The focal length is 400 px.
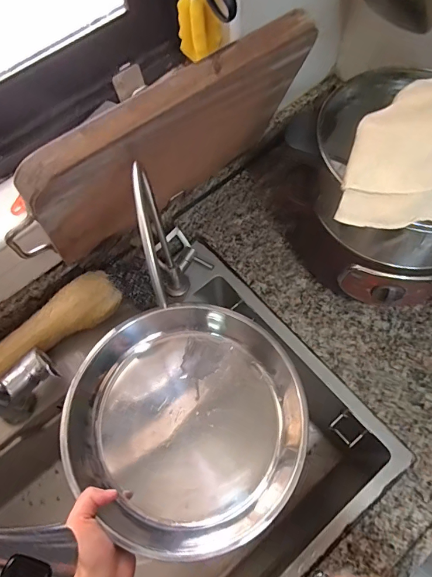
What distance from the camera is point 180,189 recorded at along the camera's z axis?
598 millimetres

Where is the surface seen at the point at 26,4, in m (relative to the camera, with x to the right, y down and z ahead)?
(-0.374, -0.559, 0.789)

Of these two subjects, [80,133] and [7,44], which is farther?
[7,44]

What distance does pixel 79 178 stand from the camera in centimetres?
35.5

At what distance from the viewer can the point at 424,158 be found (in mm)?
388

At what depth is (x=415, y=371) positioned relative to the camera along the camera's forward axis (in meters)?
0.556

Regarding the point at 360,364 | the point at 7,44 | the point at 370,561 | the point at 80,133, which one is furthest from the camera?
the point at 7,44

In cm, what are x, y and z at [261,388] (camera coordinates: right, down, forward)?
(5.8, 12.9, 51.3)

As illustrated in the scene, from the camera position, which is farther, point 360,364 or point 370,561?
point 360,364

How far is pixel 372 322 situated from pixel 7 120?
58.3 centimetres

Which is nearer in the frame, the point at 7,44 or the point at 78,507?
the point at 78,507

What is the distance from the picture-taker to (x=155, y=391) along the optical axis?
19.90 inches

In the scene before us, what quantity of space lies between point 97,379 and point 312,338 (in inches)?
12.01

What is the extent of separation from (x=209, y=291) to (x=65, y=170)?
0.350 meters

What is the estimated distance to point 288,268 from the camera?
2.071ft

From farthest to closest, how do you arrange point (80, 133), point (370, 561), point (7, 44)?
point (7, 44), point (370, 561), point (80, 133)

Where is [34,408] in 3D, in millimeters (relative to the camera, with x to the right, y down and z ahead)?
(-261, 172, 569)

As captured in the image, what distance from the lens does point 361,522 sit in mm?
484

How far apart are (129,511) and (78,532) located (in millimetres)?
75

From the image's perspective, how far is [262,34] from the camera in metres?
0.398

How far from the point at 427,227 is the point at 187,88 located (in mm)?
266

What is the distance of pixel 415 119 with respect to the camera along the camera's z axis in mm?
387

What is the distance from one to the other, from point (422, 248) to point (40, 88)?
544 millimetres
